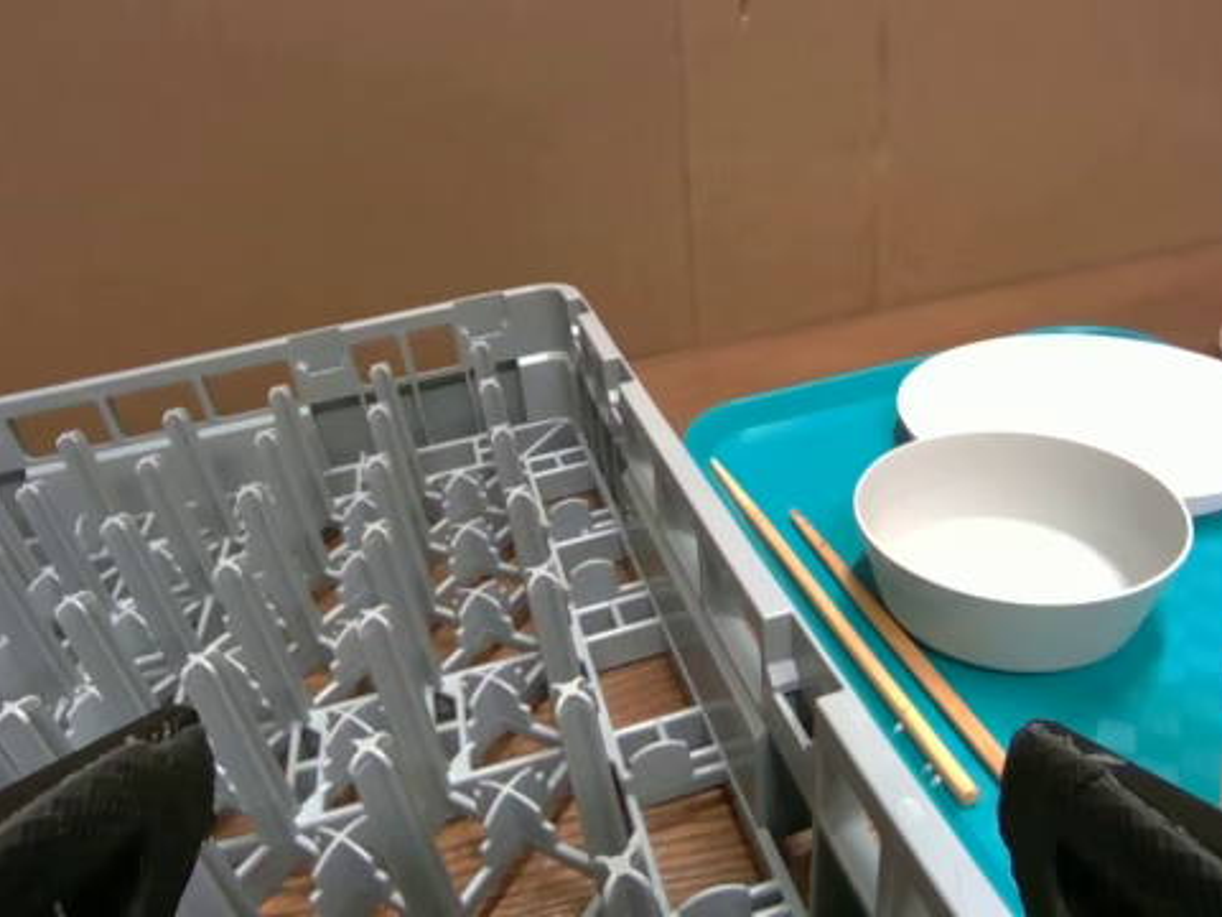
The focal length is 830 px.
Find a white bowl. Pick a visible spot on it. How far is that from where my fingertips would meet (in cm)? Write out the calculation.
Where the fingertips would meet: at (604, 754), depth ≈ 9.5 cm
White bowl: at (1024, 531), depth ≈ 36.6 cm
Ahead = object depth - fingertip depth = 36.6 - 9.5 = 27.1 cm
Right of the fingertips ≈ 18.4 cm
Down from the fingertips ≈ -0.3 cm
Straight-line distance = √(ahead² + right² + down²) = √(27.1² + 18.4² + (-0.3)²) = 32.8 cm
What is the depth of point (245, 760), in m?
0.261
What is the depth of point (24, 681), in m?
0.343
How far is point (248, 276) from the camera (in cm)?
53.8
